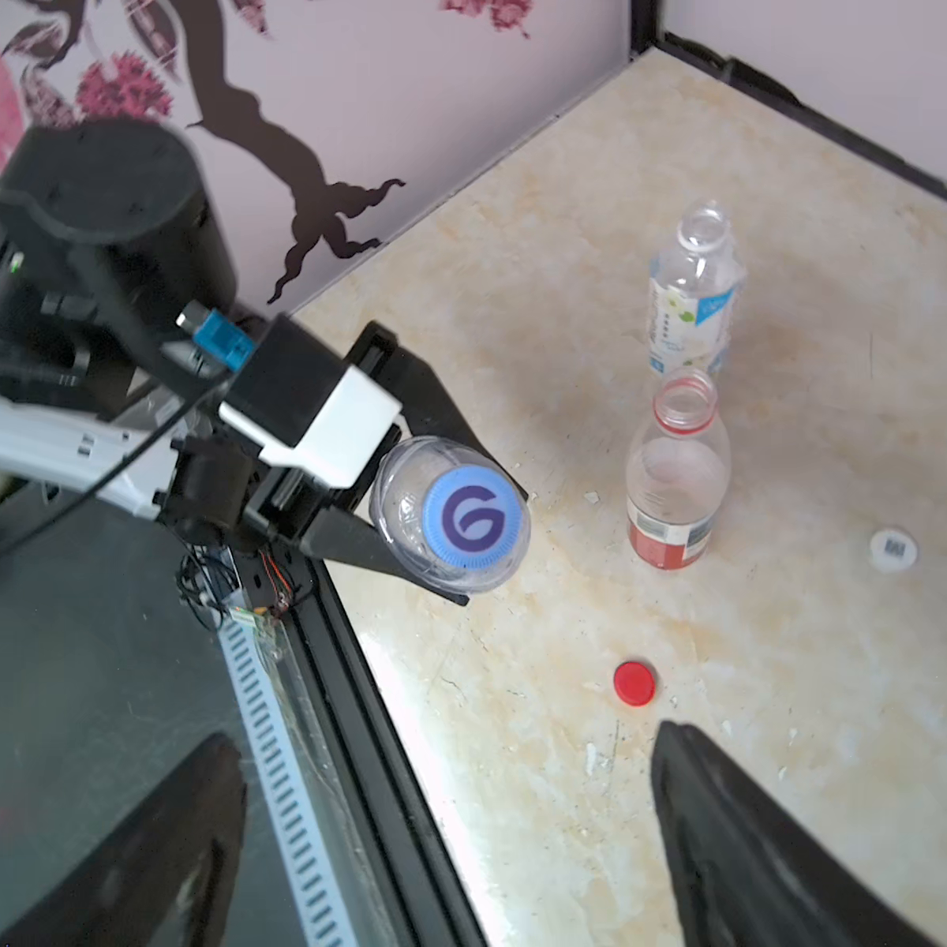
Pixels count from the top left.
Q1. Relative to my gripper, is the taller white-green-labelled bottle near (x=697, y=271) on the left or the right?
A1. right

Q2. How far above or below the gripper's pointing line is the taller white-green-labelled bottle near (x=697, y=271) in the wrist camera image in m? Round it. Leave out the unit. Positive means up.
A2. 0.03

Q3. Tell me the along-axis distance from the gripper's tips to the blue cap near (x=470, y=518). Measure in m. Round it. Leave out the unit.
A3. 0.07

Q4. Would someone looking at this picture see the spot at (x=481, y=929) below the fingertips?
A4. yes

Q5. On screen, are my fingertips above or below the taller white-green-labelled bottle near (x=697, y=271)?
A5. below

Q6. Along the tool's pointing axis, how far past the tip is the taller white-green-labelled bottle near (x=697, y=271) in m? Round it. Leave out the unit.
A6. 0.31

